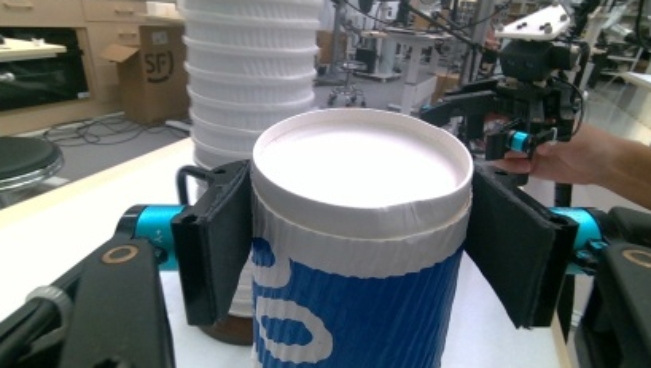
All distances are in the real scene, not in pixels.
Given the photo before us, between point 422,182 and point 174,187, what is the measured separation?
418mm

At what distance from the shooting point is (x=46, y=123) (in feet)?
7.169

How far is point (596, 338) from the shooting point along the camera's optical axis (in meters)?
0.066

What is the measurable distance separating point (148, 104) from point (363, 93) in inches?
95.47

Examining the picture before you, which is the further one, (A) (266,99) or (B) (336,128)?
(A) (266,99)

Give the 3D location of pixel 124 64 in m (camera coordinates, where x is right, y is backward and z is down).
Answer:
(-1.345, -2.279, -0.802)

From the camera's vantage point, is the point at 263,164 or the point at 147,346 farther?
the point at 263,164

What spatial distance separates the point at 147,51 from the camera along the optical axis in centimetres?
220.4

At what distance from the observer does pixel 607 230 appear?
0.263 ft

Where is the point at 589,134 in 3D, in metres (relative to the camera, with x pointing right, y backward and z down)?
(0.255, -0.331, -0.048)

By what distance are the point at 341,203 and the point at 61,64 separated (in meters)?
2.832

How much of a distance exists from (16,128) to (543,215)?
9.090ft

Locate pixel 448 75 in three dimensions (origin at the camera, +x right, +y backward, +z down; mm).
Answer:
(1162, -3256, -1028)

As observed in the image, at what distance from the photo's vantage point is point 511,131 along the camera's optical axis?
0.264 meters

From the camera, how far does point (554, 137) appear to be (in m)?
0.265

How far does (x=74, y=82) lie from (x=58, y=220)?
2492 millimetres

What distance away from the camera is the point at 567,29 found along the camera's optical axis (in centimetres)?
28.8

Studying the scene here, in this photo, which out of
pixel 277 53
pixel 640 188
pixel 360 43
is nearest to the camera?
pixel 277 53

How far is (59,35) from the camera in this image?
2129mm

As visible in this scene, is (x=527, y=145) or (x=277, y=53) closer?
(x=277, y=53)

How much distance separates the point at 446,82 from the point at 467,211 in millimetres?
3525

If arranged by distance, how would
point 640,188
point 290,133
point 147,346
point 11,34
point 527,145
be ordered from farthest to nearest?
point 11,34 > point 640,188 > point 527,145 > point 290,133 > point 147,346

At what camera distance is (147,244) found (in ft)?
0.231
